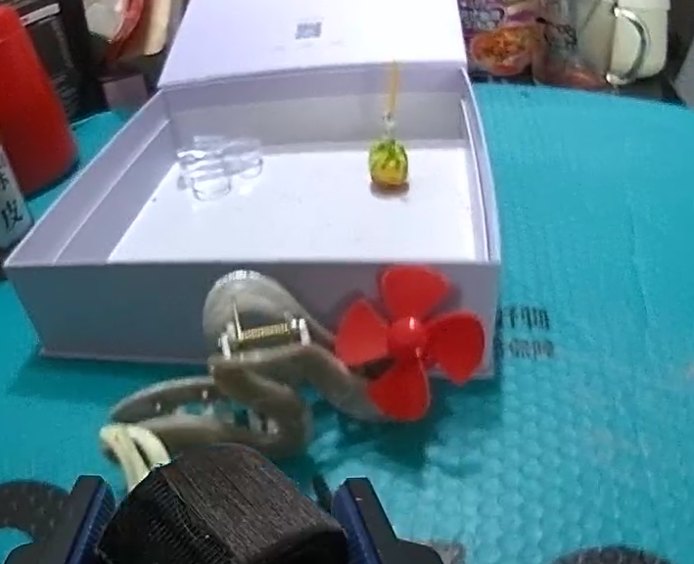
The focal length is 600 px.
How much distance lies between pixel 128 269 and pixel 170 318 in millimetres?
29

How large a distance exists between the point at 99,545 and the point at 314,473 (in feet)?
0.443

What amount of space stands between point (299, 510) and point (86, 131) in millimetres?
502

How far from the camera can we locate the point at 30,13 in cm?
44.6

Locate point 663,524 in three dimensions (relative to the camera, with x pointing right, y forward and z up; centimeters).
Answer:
(12.0, 18.6, -8.3)

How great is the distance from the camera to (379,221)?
1.133 feet

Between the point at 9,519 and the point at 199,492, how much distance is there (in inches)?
6.69

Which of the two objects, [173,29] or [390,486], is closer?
[390,486]

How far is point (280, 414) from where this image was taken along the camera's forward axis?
211 mm

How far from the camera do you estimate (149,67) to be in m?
0.499

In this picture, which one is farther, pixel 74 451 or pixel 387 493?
pixel 74 451

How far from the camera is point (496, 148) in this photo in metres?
0.404

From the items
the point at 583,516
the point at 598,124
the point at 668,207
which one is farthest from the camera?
the point at 598,124

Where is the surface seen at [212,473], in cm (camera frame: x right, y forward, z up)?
(-2.2, 9.4, -3.2)

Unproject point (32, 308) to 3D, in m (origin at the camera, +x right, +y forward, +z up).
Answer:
(-0.150, 0.263, -0.011)

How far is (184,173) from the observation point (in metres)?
0.417

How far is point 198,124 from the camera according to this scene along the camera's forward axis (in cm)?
42.9

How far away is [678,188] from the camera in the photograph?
0.348 m

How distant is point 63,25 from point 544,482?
51.8cm

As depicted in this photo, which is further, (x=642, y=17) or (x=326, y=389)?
(x=642, y=17)

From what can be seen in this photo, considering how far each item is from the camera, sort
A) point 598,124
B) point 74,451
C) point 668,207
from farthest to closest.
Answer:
point 598,124 → point 668,207 → point 74,451

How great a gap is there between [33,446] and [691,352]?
304 mm

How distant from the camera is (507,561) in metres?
0.183
